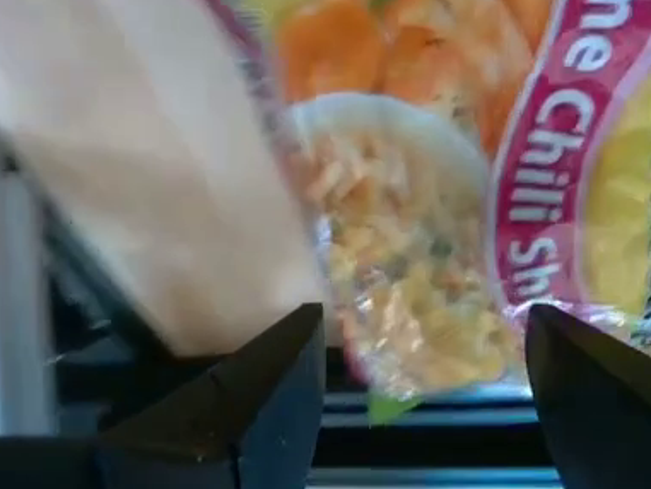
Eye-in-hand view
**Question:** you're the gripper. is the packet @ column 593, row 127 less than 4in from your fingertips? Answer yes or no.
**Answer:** yes

